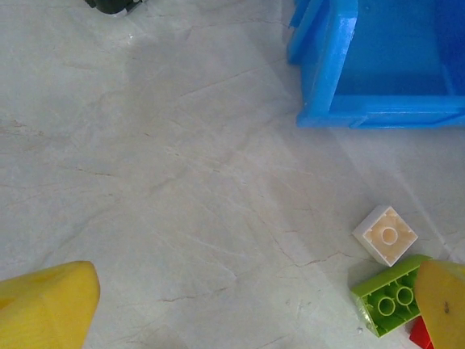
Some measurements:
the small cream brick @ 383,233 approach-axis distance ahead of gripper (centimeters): 11.8
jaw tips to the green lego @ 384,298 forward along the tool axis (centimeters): 9.1
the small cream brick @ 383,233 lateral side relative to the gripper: right
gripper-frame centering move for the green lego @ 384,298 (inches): right: 3.7, down: 4.6
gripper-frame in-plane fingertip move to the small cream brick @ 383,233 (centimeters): right: 9.6, down: 8.1
